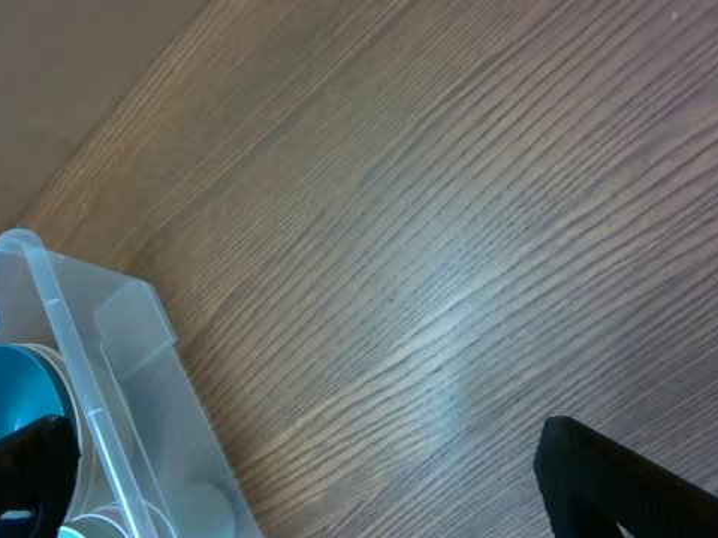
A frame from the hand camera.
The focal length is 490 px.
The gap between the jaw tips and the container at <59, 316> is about 10.7 in.
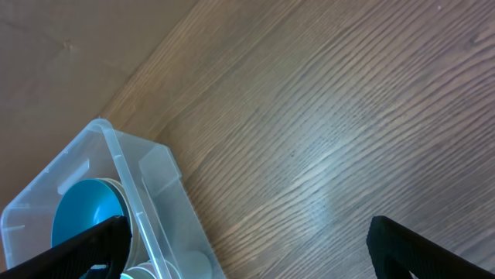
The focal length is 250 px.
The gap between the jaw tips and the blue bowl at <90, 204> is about 17.3 in.
